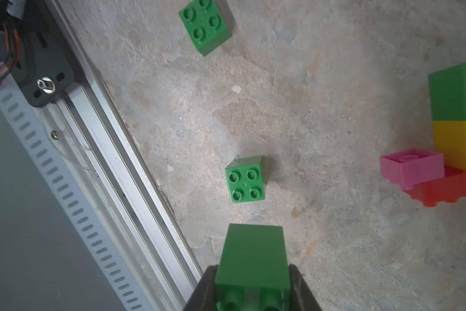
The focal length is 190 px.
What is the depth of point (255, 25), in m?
0.18
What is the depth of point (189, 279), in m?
0.25
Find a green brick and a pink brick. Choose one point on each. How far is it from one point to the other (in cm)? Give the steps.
Green brick: at (202, 18), depth ~ 16.9 cm
Pink brick: at (411, 166), depth ~ 15.9 cm
Difference across the image ~ 21.5 cm
Depth difference = 16.9 - 15.9 = 1.0 cm
Straight-line distance = sqrt(difference across the image**2 + depth difference**2) = sqrt(21.5**2 + 1.0**2) = 21.5 cm
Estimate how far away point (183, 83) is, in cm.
20.2
